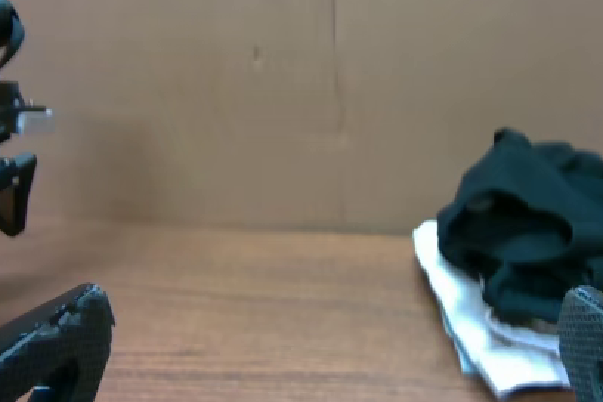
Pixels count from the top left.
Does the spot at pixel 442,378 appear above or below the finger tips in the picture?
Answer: The spot at pixel 442,378 appears below the finger tips in the picture.
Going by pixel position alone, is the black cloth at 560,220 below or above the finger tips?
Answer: In the photo, the black cloth at 560,220 is above the finger tips.
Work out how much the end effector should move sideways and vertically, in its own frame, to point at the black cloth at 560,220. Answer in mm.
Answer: Shift 172 mm right and 141 mm down.
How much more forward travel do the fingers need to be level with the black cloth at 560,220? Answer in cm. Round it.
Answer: About 24 cm.
